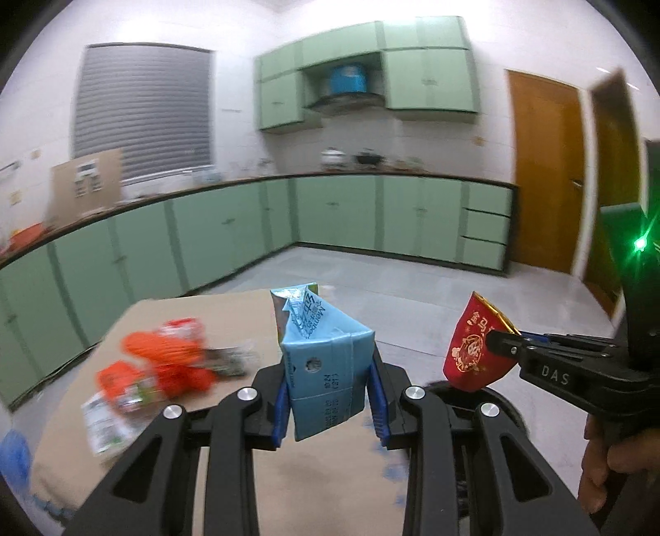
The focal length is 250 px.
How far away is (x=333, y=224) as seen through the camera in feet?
7.770

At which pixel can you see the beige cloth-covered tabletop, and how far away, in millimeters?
(231, 317), 488 millimeters

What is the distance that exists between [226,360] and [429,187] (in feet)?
6.349

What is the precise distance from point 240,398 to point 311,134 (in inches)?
121.66

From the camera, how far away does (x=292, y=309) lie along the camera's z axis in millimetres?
113

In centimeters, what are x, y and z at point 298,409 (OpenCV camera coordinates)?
(-1.3, 5.3, 9.4)

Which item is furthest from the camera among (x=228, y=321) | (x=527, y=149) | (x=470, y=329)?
(x=527, y=149)

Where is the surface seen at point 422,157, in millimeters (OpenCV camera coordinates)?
(908, -1217, 2161)

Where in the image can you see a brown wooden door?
[544, 173]

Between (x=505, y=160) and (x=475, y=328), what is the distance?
2.478 metres

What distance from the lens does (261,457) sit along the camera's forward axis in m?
0.219

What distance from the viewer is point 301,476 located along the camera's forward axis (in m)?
0.199

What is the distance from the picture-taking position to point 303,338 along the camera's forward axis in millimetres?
94

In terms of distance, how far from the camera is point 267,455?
0.726 feet

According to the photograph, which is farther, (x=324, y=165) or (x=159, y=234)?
(x=324, y=165)

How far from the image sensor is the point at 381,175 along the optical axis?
1950 millimetres

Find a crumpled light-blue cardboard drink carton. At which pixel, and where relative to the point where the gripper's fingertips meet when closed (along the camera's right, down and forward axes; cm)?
[324,366], offset (-0.2, -0.2, -3.7)

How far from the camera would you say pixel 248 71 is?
2.030m

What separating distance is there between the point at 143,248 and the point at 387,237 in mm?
1896

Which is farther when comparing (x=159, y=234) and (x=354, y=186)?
(x=354, y=186)
